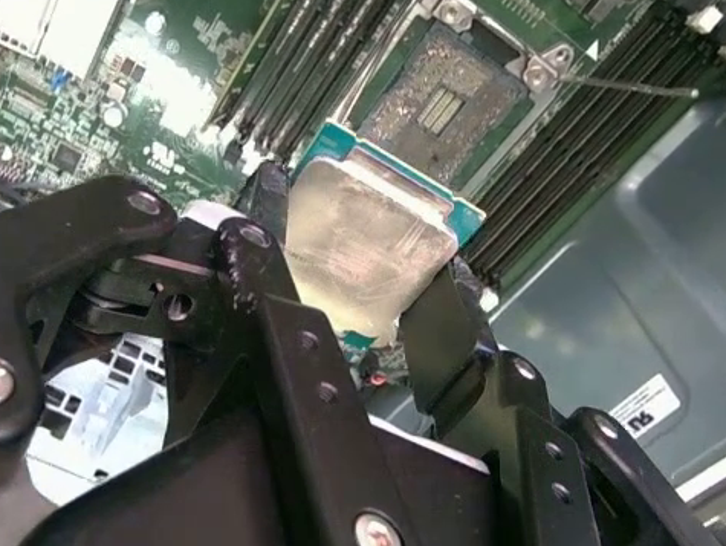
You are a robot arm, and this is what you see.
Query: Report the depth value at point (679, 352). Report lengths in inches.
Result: 8.7
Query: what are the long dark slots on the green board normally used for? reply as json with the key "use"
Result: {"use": "holding memory (ram) modules"}
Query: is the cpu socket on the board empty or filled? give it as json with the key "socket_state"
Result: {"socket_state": "empty"}
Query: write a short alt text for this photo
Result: a black robotic gripper holds a processor near a socket on a green circuit board.
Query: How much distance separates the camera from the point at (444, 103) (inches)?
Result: 10.5
